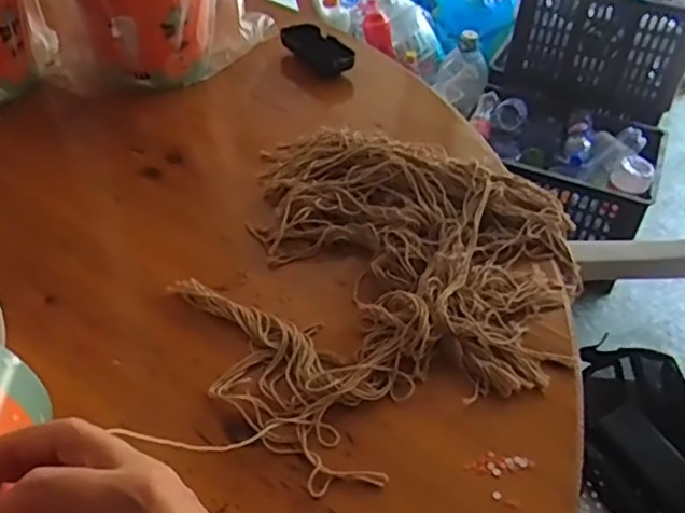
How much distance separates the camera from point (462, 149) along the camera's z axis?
733 mm

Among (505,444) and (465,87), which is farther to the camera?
(465,87)

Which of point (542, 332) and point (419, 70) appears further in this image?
point (419, 70)

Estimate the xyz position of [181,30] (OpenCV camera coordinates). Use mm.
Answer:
(-171, -238, 741)

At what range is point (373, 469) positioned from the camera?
0.438 meters

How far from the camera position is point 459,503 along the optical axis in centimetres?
41.7

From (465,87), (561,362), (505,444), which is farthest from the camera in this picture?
(465,87)

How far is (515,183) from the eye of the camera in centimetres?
62.9

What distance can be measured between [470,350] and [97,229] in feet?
1.150

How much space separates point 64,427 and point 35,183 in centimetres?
43.2

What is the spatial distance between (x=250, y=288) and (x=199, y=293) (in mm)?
43

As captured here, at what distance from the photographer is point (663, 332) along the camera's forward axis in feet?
5.065

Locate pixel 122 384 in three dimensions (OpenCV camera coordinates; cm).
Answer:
(-16.0, 9.3, 48.5)

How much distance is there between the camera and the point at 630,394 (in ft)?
3.040

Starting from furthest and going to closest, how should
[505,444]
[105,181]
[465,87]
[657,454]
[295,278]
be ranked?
[465,87]
[657,454]
[105,181]
[295,278]
[505,444]

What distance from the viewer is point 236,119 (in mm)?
828

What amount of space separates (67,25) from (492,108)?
1.134 metres

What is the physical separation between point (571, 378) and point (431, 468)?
141 millimetres

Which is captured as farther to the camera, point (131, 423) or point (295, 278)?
point (295, 278)

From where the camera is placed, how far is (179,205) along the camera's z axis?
63.9cm

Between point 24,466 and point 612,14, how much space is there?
1.635m

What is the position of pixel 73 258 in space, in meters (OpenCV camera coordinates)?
(-0.230, 0.002, 0.583)

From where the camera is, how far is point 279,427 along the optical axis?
454 millimetres
